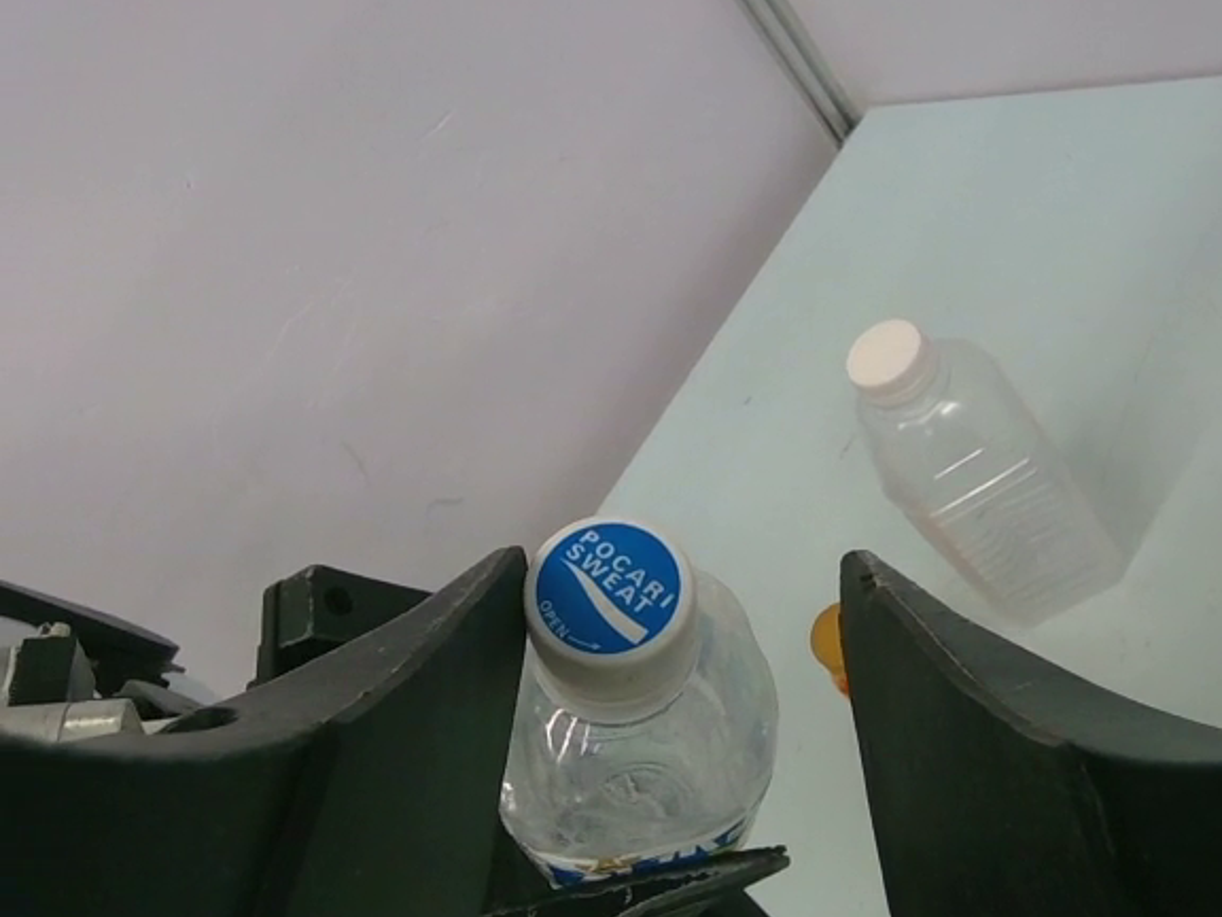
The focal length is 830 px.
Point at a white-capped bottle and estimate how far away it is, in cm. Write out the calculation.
Location: (981, 478)
Edge pixels: (907, 516), (1036, 423)
Size in pixels = sqrt((1036 - 907)^2 + (516 - 423)^2) = 159 px
True size: about 7.8 cm
Depth = focal length * true size / size in pixels = 830 * 7.8 / 159 = 40.7 cm
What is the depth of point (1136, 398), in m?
0.55
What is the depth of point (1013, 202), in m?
0.71
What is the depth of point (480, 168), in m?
0.76
